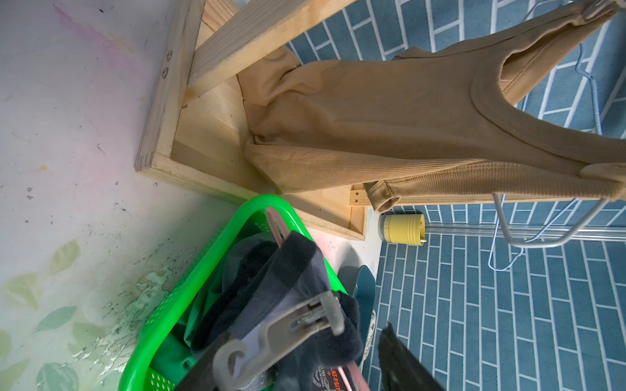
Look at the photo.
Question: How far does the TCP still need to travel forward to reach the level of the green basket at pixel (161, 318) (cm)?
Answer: 6.9 centimeters

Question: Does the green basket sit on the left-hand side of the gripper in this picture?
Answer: Yes

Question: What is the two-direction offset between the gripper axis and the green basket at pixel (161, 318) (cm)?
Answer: 12.6 centimeters left, 7.8 centimeters down

